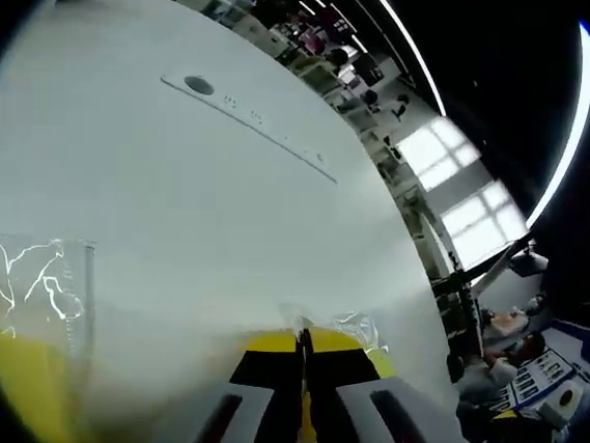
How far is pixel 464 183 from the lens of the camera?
12.494 ft

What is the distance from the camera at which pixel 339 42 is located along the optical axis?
233.9 centimetres

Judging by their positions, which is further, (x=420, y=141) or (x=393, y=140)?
(x=393, y=140)

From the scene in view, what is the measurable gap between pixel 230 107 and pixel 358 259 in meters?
0.25

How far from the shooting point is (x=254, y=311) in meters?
0.13

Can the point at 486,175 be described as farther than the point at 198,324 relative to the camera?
Yes

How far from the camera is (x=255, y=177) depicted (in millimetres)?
200

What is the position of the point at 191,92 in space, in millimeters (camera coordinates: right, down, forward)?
(-114, -140, 191)

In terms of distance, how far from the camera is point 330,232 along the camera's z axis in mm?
249

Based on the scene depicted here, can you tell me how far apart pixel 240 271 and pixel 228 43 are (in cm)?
56.1

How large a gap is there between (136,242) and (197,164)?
0.267 feet

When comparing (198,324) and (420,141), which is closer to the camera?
(198,324)

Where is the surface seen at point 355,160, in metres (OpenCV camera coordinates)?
(0.162, -0.167, 0.566)

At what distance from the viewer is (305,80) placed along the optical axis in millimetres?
2028

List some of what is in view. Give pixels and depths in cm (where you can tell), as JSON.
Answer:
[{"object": "long socket strip", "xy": [247, 112], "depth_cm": 25.9}, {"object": "larger bagged yellow block", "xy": [20, 392]}, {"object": "small yellow silicone block", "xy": [383, 362]}]

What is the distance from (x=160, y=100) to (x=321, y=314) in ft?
0.78

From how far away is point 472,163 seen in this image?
145.90 inches

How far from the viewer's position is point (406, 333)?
0.27 metres
